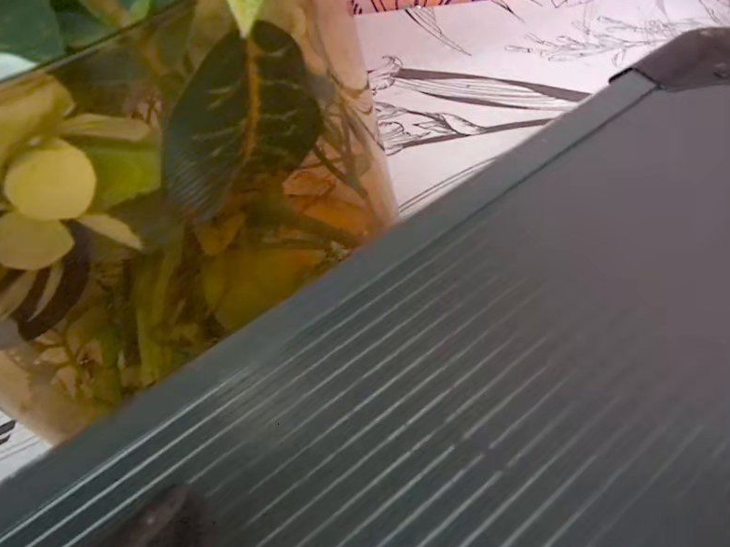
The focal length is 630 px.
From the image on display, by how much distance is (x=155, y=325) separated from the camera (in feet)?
0.766

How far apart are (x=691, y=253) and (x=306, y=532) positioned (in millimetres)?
99

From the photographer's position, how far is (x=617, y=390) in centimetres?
12.6

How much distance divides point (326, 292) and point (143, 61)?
0.205 feet

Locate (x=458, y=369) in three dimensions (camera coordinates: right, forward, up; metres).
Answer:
(0.021, 0.141, -0.019)

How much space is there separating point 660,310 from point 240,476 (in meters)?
0.093

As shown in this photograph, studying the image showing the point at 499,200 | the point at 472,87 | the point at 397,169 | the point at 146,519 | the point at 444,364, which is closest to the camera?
the point at 146,519

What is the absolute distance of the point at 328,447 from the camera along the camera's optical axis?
14.0cm

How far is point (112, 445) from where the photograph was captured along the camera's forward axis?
0.509 ft

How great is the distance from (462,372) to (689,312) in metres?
0.052

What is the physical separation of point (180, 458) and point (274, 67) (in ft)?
0.274

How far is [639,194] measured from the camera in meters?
0.154

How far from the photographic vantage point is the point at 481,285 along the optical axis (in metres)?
0.151

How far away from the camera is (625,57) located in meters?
0.345

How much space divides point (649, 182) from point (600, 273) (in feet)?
0.106

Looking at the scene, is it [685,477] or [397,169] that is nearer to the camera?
[685,477]

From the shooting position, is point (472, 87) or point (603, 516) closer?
point (603, 516)

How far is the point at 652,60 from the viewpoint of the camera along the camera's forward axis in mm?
182

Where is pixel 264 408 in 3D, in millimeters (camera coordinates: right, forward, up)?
(-19, 150, -26)

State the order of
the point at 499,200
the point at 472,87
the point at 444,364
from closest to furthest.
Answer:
the point at 444,364, the point at 499,200, the point at 472,87

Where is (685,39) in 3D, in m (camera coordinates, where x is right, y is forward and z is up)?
(0.106, 0.183, 0.072)

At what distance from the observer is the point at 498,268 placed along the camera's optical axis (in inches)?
6.02

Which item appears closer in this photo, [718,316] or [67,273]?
[718,316]
